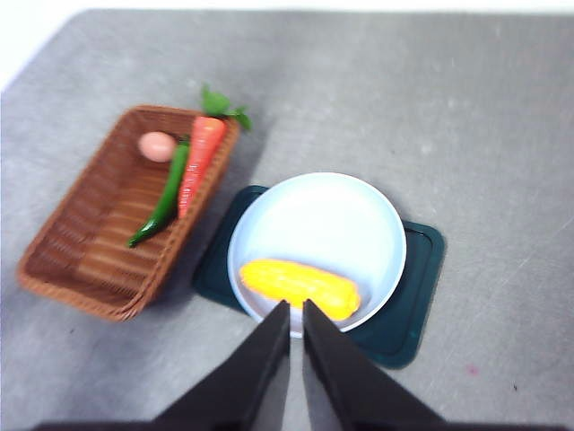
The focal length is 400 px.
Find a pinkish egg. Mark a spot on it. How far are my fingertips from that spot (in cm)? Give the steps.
Where the fingertips would meet: pixel (297, 311), depth ≈ 12.3 cm
Pinkish egg: pixel (156, 145), depth ≈ 56.6 cm
Forward = object depth - fingertip depth = 56.6 - 12.3 = 44.3 cm
Right of the fingertips ≈ -19.3 cm
Down from the fingertips ≈ -12.5 cm
Distance = √(forward² + right² + down²) = √(44.3² + (-19.3)² + (-12.5)²) = 49.9 cm
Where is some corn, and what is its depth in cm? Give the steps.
Pixel: (291, 282)
Edges: (243, 266), (358, 305)
Apparent span = √((358 - 243)² + (305 - 266)²) = 121 px
Real span ≈ 13.1 cm
Distance from the camera = focal length · real span / apparent span = 400 · 13.1 / 121 = 43.3 cm
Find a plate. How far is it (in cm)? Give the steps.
Pixel: (326, 220)
Edges: (232, 239), (405, 259)
Apparent span = √((405 - 232)² + (259 - 239)²) = 174 px
Real span ≈ 19.5 cm
Distance from the camera = focal length · real span / apparent span = 400 · 19.5 / 174 = 44.8 cm
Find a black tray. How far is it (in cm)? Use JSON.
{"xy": [389, 337], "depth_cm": 40.7}
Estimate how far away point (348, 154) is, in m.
0.542
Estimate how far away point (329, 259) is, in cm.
46.1
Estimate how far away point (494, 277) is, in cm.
41.6
